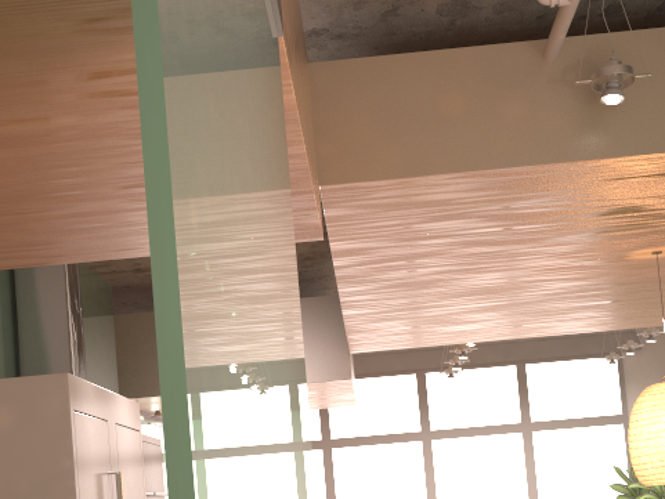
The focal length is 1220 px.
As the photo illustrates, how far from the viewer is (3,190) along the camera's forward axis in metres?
3.04

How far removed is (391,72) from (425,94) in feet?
0.42

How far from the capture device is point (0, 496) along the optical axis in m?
3.81

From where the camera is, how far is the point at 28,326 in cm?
575

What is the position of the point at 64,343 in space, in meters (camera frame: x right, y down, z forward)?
(-1.26, 0.44, 5.73)

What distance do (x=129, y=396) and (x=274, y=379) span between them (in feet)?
22.9

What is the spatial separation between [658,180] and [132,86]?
92.6 inches

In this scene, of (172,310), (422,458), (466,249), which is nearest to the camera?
(172,310)

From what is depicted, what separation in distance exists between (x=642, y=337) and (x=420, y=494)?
2.75 meters

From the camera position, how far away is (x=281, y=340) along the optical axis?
1.44 meters

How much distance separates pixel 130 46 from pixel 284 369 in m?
0.99

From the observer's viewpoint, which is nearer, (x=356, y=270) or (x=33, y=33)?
(x=33, y=33)

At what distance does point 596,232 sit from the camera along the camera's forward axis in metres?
5.00

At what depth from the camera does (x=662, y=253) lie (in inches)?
219

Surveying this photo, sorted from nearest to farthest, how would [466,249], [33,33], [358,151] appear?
[33,33], [358,151], [466,249]

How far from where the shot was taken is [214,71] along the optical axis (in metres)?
0.97

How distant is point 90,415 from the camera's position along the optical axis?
4138 millimetres

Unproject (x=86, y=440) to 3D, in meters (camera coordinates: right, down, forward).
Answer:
(-0.82, 0.63, 4.03)

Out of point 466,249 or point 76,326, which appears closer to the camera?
point 466,249

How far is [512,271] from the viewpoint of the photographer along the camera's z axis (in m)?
5.67

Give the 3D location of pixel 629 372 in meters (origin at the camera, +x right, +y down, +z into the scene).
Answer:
(3.01, 1.25, 12.38)

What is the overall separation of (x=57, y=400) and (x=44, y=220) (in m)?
0.76

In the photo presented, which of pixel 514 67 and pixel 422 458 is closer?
pixel 514 67
